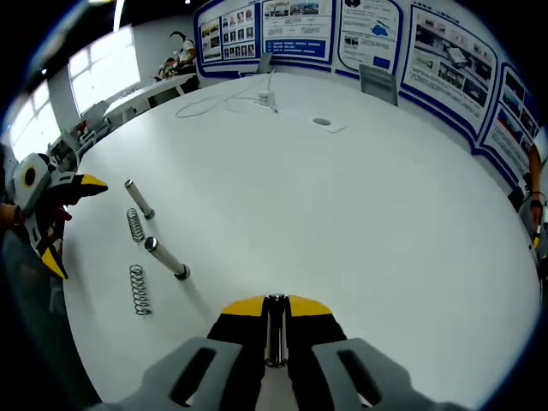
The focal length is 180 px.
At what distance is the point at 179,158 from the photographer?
27.0 cm

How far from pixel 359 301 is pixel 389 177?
20.3 centimetres

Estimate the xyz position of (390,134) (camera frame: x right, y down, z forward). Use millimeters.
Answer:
(287, -196, 360)

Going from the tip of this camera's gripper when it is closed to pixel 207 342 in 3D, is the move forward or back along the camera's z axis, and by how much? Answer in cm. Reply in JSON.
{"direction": "back", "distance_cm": 7.4}

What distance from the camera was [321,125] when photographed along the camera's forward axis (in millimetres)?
348

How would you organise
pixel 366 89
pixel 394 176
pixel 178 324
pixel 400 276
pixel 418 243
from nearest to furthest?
pixel 178 324
pixel 400 276
pixel 418 243
pixel 394 176
pixel 366 89

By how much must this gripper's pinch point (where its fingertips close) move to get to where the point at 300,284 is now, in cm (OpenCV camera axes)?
(1.7, 0.2, 2.3)

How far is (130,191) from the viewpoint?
0.152 metres

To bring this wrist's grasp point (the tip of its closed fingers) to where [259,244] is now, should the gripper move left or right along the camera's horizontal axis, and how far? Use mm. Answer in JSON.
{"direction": "left", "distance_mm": 21}

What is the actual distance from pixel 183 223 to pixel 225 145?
16.6 cm

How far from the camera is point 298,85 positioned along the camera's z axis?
63.6cm

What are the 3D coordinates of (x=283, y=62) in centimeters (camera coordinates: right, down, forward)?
(9.1, -208.9, 188.2)

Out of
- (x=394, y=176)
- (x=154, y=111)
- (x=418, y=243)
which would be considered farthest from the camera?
(x=154, y=111)

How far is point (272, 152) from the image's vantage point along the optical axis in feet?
0.896

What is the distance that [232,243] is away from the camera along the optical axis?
0.568ft

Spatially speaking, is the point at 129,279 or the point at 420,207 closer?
the point at 129,279

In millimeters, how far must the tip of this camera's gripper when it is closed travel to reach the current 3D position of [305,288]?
29

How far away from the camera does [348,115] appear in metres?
0.412

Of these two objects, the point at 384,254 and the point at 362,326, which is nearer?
the point at 362,326

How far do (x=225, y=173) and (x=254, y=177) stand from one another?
4.3 centimetres

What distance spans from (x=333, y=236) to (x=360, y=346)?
0.136 metres

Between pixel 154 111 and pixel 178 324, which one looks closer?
pixel 178 324

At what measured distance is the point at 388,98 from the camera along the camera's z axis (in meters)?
0.990

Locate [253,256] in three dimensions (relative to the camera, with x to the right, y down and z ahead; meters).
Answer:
(-0.022, 0.042, 0.165)

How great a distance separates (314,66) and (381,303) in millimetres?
2469

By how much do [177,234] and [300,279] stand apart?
0.455 ft

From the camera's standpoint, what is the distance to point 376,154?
0.286 m
